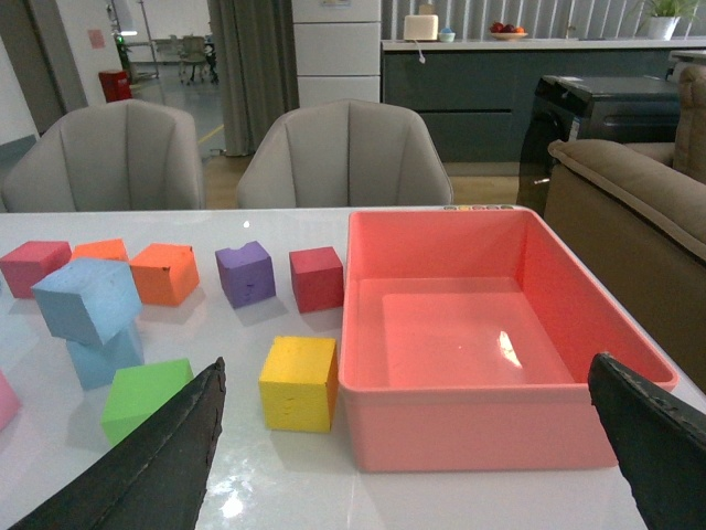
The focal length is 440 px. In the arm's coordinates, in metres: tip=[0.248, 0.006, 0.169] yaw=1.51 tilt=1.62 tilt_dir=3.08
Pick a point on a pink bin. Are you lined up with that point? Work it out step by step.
Pink bin: at (485, 412)
Where the gripper would land if lowered vertically: below the picture
Gap right in the picture ~ 0.083 m
Gap up in the picture ~ 0.155 m
Picture right, in the arm's axes = (cos(yaw), sin(yaw)) = (cos(1.51), sin(1.51)) = (0.061, 0.998)
Picture up, in the arm's axes = (-sin(yaw), cos(yaw)) = (-0.998, 0.061)
Move = gap right * picture right + gap up * picture up = 0.083 * (0.061, 0.998) + 0.155 * (-0.998, 0.061) = (-0.150, 0.092) m
Goal = tip + move = (0.248, 0.006) + (-0.150, 0.092) = (0.098, 0.098) m
Distance to move = sqrt((-0.150)**2 + 0.092**2) = 0.176 m
Lined up (within 0.02 m)? 0.176 >= 0.02, so no
